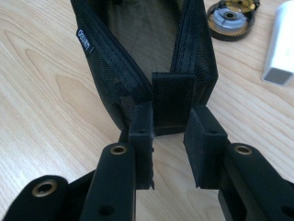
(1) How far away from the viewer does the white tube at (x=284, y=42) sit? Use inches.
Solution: 6.8
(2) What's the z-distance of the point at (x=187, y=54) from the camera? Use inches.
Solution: 4.1
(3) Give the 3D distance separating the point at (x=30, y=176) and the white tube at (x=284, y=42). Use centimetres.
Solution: 23.6
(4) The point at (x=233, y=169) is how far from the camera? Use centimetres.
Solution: 6.6
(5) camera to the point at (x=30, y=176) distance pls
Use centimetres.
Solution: 14.9
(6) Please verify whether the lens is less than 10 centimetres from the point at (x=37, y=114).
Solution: No
